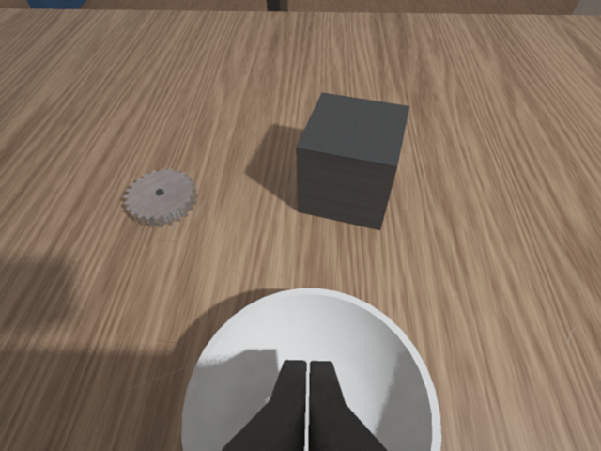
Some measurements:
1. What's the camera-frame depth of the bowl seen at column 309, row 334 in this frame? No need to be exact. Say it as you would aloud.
Seven inches.
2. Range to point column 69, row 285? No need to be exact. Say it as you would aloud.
Eight inches.
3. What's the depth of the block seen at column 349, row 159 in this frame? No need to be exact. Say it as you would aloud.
Seven inches.
